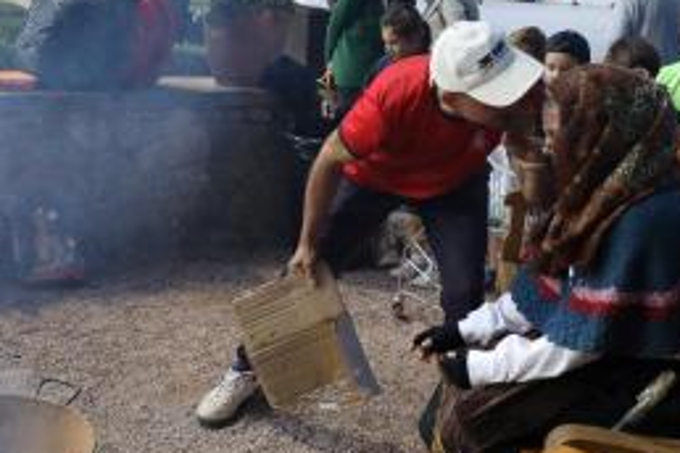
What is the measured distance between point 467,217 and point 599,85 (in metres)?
1.60

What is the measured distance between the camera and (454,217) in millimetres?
4147

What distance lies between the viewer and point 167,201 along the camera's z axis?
6.38 metres

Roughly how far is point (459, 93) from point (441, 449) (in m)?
1.05

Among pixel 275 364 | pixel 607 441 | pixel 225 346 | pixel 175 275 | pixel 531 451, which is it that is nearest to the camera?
pixel 607 441

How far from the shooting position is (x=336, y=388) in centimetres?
464

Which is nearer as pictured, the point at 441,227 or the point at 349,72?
the point at 441,227

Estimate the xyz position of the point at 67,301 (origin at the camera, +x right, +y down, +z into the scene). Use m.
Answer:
(-1.40, 0.38, 5.66)

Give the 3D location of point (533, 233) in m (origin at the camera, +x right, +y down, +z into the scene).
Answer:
(0.49, 0.02, 2.82)

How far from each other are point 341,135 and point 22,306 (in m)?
2.42

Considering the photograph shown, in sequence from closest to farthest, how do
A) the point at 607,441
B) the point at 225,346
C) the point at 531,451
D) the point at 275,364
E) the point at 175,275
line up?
1. the point at 607,441
2. the point at 531,451
3. the point at 275,364
4. the point at 225,346
5. the point at 175,275

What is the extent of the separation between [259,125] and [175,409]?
2498 millimetres

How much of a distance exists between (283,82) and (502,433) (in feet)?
13.5

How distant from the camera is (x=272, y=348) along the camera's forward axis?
3.96m

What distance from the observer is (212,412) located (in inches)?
170

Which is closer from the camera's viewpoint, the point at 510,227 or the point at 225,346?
the point at 510,227

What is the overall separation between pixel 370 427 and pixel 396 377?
0.54m

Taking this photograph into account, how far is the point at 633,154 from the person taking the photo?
256cm

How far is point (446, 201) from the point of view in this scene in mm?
4132

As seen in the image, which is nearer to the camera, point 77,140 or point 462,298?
point 462,298

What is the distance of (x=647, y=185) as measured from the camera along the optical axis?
257cm

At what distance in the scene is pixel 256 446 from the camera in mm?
4189

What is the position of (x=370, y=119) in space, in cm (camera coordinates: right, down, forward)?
(10, -37, 382)
